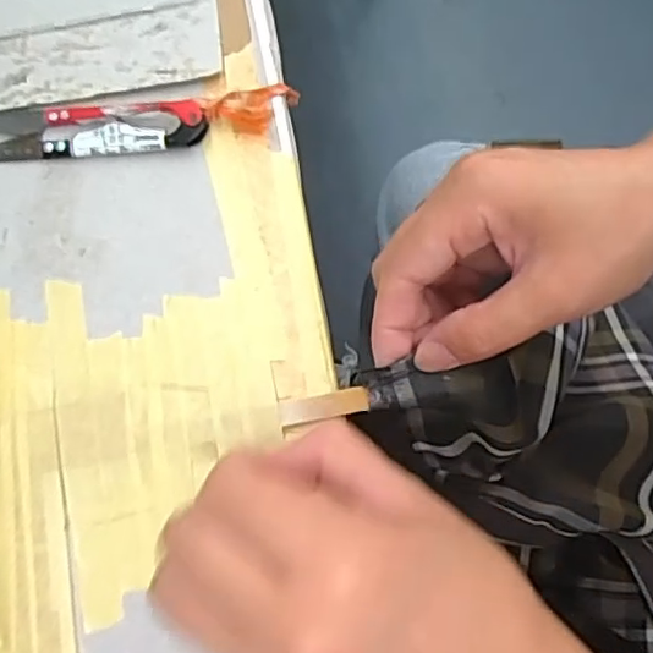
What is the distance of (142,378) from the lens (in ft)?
0.916

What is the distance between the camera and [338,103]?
1.157m

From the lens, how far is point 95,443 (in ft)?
0.893

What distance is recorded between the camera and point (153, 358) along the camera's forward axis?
11.11 inches

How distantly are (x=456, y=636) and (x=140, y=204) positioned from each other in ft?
0.681

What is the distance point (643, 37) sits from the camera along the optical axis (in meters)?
1.183

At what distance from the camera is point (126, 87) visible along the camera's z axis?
321 mm

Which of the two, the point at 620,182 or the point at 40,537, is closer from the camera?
the point at 620,182

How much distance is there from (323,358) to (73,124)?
14.8 centimetres

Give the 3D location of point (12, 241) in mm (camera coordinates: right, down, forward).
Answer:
(-128, -35, 304)

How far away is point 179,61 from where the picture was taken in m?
0.324

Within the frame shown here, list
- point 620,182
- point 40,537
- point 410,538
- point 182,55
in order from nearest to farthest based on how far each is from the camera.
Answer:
point 410,538, point 620,182, point 40,537, point 182,55

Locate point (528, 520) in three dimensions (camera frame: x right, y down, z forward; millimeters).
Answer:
(96, 92, 334)

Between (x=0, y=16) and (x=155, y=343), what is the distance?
0.578 ft

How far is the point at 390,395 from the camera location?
26.9 centimetres

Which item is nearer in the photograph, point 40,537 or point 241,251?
point 40,537

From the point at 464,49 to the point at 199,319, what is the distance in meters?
1.085

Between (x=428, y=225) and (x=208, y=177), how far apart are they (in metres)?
0.105

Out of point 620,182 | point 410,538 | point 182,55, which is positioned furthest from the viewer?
point 182,55

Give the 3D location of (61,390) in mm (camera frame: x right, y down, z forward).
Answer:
(-101, 25, 280)

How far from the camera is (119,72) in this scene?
32.5 centimetres

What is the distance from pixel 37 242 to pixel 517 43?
3.695ft
